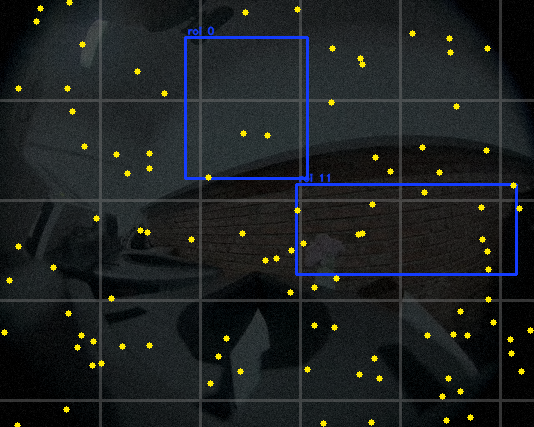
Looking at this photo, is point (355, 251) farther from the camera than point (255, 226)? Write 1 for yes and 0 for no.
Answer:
0
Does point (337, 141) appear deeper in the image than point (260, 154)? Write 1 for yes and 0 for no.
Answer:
0
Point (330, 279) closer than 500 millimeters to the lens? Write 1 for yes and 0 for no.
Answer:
1
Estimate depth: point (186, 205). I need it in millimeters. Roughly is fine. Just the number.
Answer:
1033
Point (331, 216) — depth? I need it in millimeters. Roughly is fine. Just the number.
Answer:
543
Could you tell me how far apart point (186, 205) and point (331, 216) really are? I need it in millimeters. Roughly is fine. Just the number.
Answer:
1119
